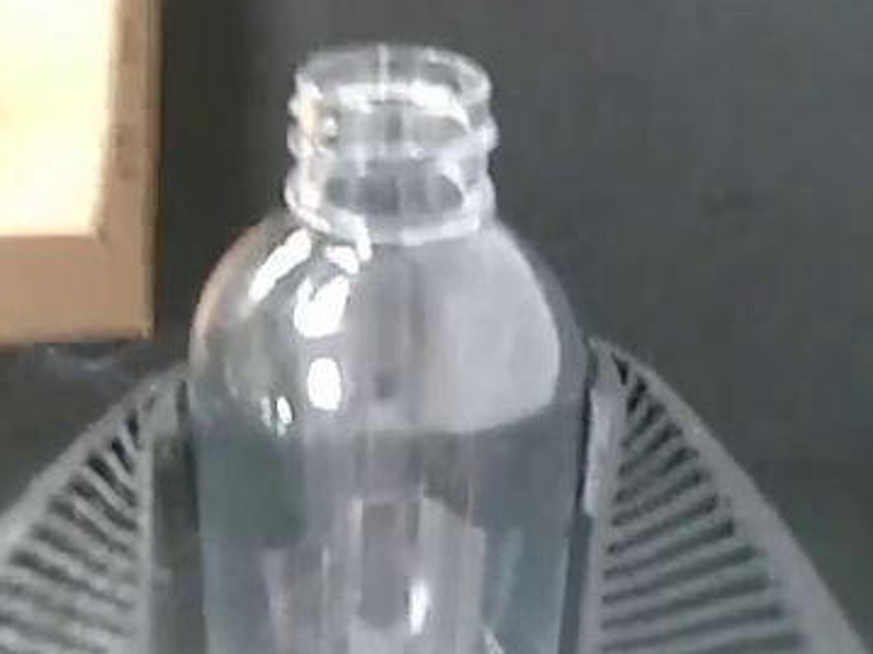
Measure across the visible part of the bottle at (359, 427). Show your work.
Actual span ≈ 3.9 cm
Edge pixels: (193, 427), (582, 427)
Apparent span = 582 - 193 = 389 px
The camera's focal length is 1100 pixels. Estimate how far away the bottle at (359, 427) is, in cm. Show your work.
Distance = focal length × actual span / apparent span = 1100 × 3.9 / 389 = 11.0 cm
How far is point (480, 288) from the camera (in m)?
0.106
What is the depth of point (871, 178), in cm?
27.0
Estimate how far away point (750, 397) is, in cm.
24.3
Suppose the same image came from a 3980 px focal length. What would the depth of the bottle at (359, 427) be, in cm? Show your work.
Distance = focal length × actual span / apparent span = 3980 × 3.9 / 389 = 39.9 cm
